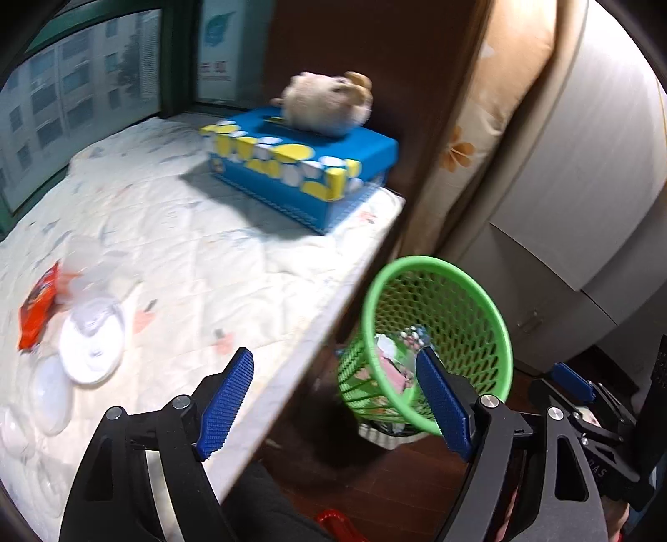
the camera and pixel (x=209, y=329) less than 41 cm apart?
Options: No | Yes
Yes
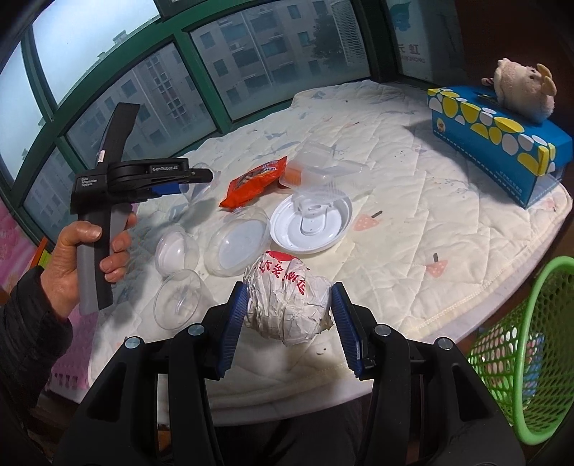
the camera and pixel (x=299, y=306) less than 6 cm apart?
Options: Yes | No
No
